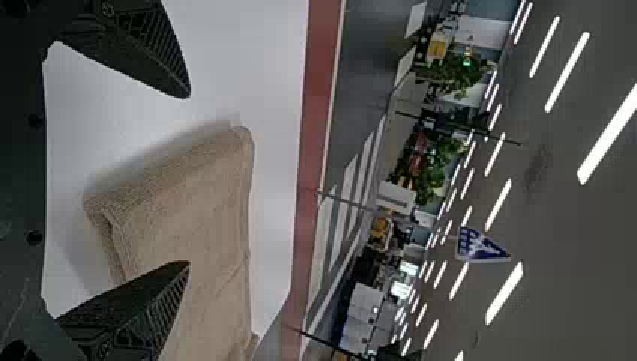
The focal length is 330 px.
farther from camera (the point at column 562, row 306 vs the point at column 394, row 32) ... the point at column 394, row 32
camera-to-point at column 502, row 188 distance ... 692 centimeters
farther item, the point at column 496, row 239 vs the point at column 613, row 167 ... the point at column 496, row 239
